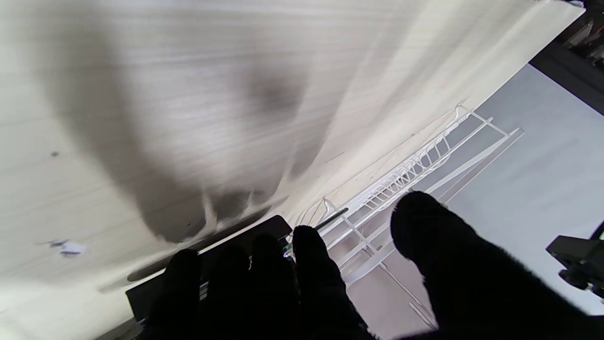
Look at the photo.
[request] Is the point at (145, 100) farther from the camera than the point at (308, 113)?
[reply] Nope.
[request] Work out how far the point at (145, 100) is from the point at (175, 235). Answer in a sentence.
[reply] Between the point at (145, 100) and the point at (175, 235), the distance is 101 millimeters.
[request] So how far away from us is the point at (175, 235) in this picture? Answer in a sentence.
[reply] The point at (175, 235) has a depth from the camera of 147 millimeters.
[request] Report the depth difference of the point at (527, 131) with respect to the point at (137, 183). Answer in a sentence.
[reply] Seen from the camera, the point at (527, 131) lies further off than the point at (137, 183) by about 796 millimeters.
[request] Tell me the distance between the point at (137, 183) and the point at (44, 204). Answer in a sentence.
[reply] Measured in 3D, the distance from the point at (137, 183) to the point at (44, 204) is 25 millimeters.
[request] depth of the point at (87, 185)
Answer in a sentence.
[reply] The point at (87, 185) is at a depth of 77 millimeters.
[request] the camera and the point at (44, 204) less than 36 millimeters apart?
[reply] Nope.
